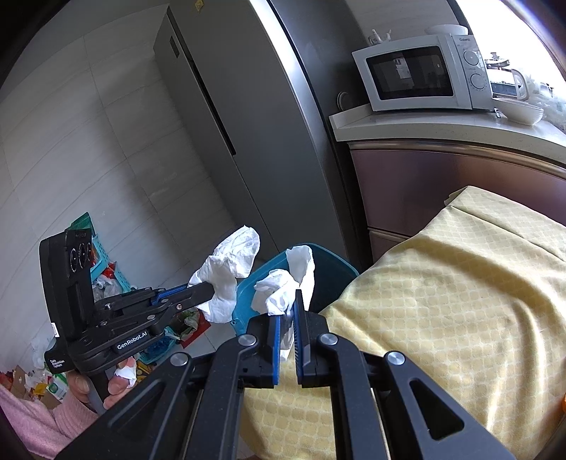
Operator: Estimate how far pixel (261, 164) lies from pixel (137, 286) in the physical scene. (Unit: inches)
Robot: Pixel (261, 164) lies at a distance from pixel (137, 286) of about 43.6 inches.
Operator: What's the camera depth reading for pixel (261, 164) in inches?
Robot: Relative to the camera, pixel (261, 164) sits at a depth of 32.4 inches.
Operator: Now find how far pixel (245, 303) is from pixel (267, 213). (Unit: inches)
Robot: Measured in 3D, the distance from pixel (267, 213) to pixel (245, 303) is 28.2 inches.
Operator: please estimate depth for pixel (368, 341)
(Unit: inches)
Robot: The camera is separated from pixel (368, 341) by 6.5 inches.
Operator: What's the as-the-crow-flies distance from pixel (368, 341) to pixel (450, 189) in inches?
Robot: The vector from pixel (368, 341) to pixel (450, 189) has a length of 19.5 inches.
